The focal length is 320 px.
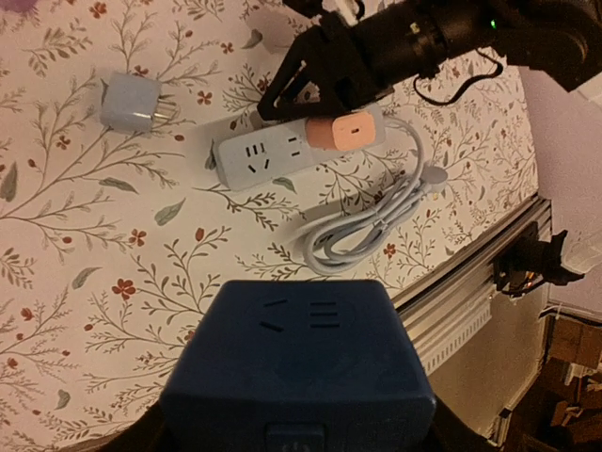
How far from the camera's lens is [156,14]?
0.23 m

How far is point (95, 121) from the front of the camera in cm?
22.0

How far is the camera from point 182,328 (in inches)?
10.55

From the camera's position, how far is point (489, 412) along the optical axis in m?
0.58

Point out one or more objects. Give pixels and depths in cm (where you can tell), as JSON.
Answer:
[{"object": "blue socket cube", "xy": [296, 372], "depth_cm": 6.3}, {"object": "pink plug", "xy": [343, 130], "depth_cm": 24.4}, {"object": "power strip", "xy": [256, 158], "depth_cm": 25.3}, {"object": "cable", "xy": [362, 227]}]

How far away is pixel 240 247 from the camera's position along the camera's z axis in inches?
11.30

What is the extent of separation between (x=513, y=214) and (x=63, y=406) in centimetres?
72.4

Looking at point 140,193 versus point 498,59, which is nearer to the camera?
point 140,193

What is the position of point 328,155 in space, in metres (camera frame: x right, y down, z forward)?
(0.029, -0.061, 0.297)

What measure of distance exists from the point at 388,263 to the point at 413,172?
0.373 feet

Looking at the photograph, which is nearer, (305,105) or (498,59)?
(305,105)

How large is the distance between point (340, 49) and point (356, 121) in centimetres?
6.6

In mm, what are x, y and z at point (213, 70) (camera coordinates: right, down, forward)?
(-76, -135, 260)

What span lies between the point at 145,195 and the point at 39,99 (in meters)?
0.13

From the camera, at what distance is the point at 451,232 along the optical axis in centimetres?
42.1

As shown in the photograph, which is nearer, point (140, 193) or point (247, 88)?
point (140, 193)

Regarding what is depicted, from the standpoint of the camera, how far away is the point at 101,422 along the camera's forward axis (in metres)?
0.23

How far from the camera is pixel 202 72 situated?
0.26m
